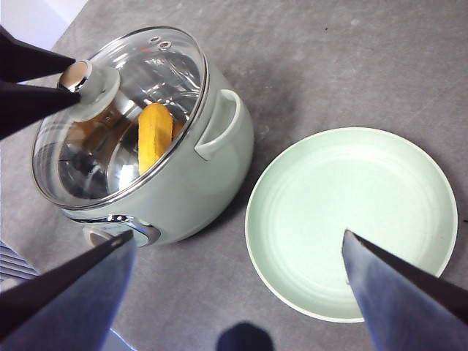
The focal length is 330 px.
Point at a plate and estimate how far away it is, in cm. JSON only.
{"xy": [364, 180], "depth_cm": 35.4}
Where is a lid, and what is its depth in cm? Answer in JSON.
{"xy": [85, 153], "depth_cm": 44.8}
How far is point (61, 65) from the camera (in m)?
0.34
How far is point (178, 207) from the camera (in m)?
0.35
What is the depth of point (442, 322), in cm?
7.5
